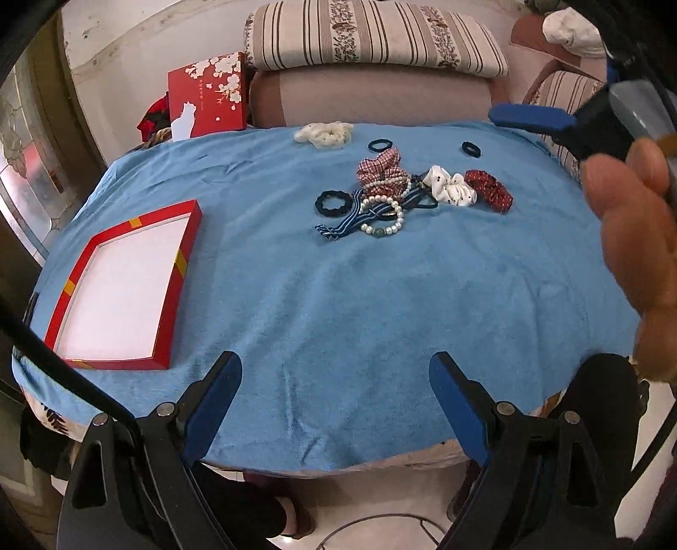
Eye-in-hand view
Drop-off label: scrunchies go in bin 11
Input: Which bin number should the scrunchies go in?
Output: Bin 11
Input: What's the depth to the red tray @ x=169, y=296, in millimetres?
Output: 243 mm
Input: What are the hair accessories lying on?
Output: A blue cloth
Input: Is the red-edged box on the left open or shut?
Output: Open
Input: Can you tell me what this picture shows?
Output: Scrunchies, hair ties and a beaded bracelet lie on a blue cloth near an open red-edged box, with gripper jaws in the foreground and a striped cushion behind.
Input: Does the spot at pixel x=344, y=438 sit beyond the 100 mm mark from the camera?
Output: Yes
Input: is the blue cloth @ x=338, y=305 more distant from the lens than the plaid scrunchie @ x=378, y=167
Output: No
